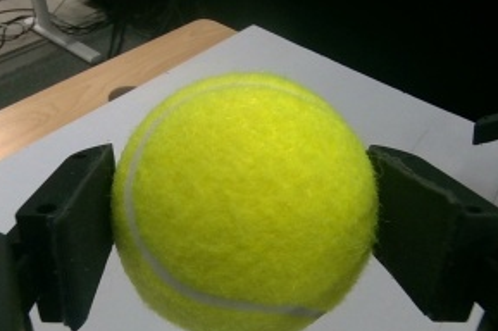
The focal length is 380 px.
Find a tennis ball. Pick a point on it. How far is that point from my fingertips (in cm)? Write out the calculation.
Where the fingertips would meet: pixel (231, 187), depth ≈ 10.8 cm
Tennis ball: pixel (245, 206), depth ≈ 8.1 cm
Forward = object depth − fingertip depth = 8.1 − 10.8 = -2.7 cm
Right of the fingertips ≈ 0.2 cm
Down from the fingertips ≈ 0.5 cm
Distance = √(forward² + right² + down²) = √((-2.7)² + 0.2² + 0.5²) = 2.8 cm
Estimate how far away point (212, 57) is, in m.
0.520
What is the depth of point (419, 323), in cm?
29.0
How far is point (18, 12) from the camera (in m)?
1.991
